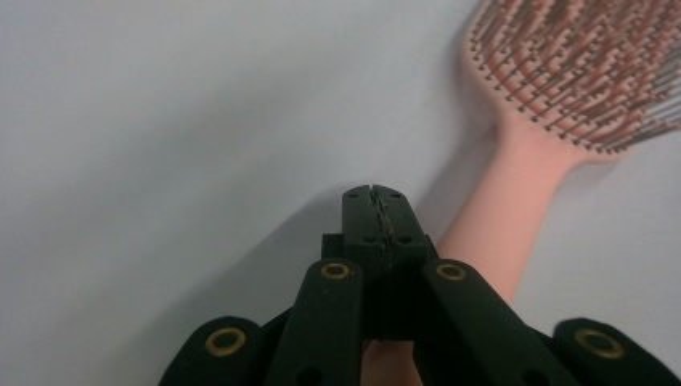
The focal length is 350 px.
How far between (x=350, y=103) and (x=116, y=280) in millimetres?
111

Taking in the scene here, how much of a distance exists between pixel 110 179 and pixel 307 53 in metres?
0.093

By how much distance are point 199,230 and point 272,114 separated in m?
0.054

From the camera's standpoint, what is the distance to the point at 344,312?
6.1cm

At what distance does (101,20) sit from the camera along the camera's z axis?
0.472 ft

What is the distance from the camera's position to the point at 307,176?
13.9 centimetres

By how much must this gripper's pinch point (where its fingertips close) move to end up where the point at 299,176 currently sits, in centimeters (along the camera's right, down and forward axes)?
(-2.6, -1.4, 2.5)

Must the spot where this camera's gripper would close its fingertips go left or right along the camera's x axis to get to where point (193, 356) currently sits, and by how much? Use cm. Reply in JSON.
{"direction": "left", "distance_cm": 3.3}

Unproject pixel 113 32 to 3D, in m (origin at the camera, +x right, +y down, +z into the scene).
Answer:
(-0.094, -0.066, 0.143)

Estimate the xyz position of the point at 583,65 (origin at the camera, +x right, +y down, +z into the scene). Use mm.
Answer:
(87, -46, 124)

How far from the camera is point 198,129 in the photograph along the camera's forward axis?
0.138 meters

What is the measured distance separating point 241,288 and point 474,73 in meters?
0.118

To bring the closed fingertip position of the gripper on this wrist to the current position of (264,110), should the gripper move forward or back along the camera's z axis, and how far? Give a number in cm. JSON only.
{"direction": "forward", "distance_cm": 2.9}

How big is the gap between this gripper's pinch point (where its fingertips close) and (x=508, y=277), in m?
0.044

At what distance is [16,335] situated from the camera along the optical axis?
0.117m

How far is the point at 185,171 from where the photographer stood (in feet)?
0.441

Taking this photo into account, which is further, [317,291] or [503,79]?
[503,79]

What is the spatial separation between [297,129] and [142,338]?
95 mm

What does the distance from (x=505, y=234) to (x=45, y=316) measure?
0.154m

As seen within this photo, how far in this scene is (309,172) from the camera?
0.457ft

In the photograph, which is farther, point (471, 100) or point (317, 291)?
point (471, 100)

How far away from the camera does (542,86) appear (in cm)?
12.2

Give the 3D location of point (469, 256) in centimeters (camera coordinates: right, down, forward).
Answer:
(3.8, 1.8, 10.1)

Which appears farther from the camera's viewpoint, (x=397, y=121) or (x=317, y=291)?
(x=397, y=121)

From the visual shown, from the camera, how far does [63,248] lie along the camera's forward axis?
12.4cm
